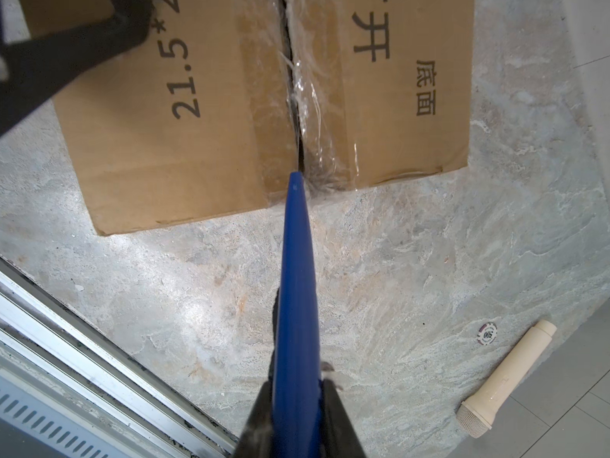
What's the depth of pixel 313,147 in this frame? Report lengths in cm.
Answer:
Roughly 14.2 cm.
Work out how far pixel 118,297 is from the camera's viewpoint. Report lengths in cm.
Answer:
About 28.6 cm.
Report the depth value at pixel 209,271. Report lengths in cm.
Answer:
Close to 31.1 cm.
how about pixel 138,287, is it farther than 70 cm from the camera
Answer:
No
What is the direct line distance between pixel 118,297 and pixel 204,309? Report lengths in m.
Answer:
Around 0.097 m.
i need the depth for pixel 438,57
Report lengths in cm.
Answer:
Somewhere near 15.0 cm.
